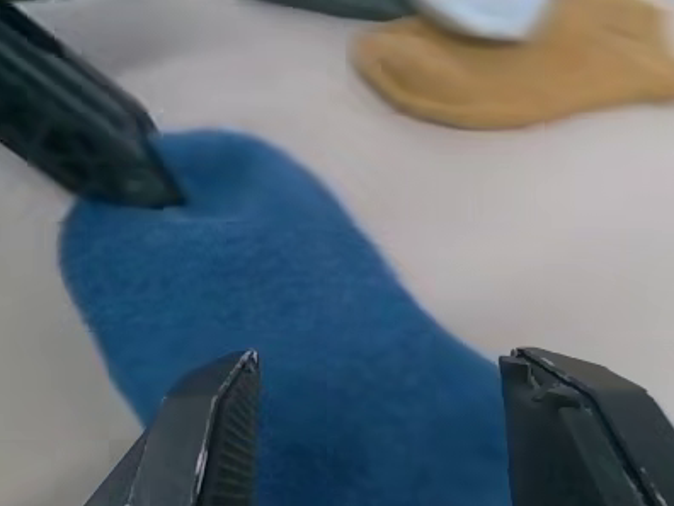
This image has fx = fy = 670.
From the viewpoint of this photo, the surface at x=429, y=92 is 25.0 cm away.
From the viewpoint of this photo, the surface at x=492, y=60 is 26.9 cm away.
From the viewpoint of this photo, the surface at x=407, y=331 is 15.0 cm away.
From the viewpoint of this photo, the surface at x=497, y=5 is 27.8 cm away.
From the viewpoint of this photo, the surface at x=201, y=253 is 16.6 cm away.
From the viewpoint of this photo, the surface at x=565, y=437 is 7.1 cm away.
